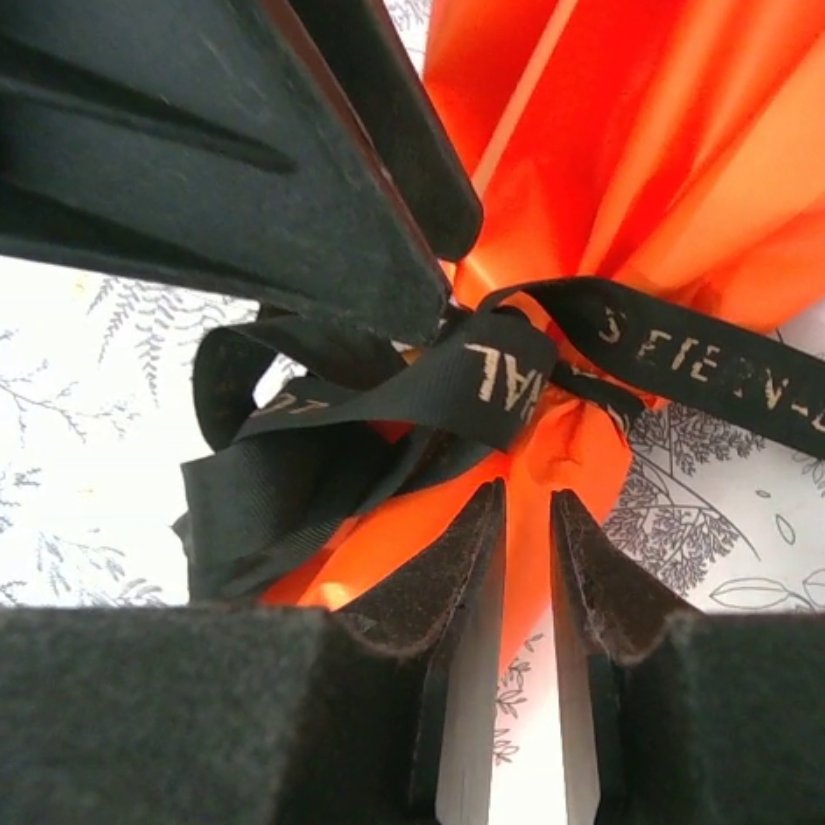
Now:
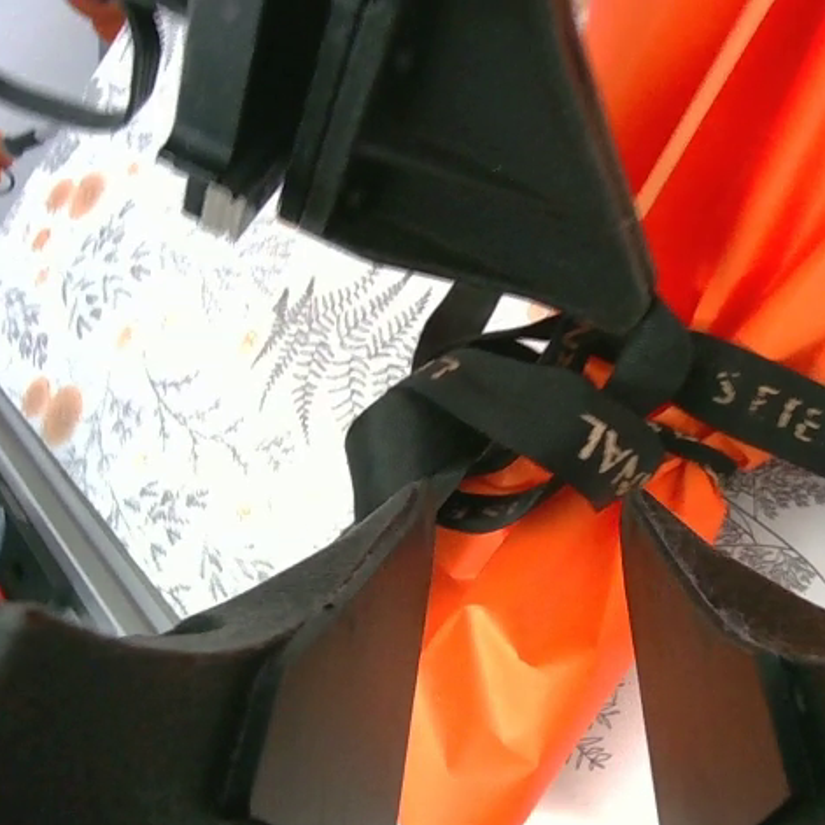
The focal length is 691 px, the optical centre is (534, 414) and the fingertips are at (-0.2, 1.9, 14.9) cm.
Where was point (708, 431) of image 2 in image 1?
[603, 373]
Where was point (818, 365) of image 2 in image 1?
[719, 296]
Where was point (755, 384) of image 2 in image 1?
[646, 329]
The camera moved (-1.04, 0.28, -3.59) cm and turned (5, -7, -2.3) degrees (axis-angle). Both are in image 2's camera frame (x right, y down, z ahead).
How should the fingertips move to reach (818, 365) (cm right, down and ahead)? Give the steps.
Same point in image 1: (719, 296)
Lens distortion: small
With the camera's turn undone = (719, 296) rotated by (-5, 7, 2.3) degrees = (814, 363)
Shift in x = 814 − 818 = -4 px, too small to triangulate
Depth by eye ≈ 20.7 cm
Right of the camera = (x − centre x) × depth / focal length = (818 − 534) × 20.7 / 691 = 8.5 cm
Down from the camera = (y − centre y) × depth / focal length = (365 − 414) × 20.7 / 691 = -1.5 cm
Offset = (right, down, depth) − fingertips = (8.5, -1.5, 20.7) − (-0.2, 1.9, 14.9) = (8.7, -3.4, 5.8) cm
Between the fingers? no
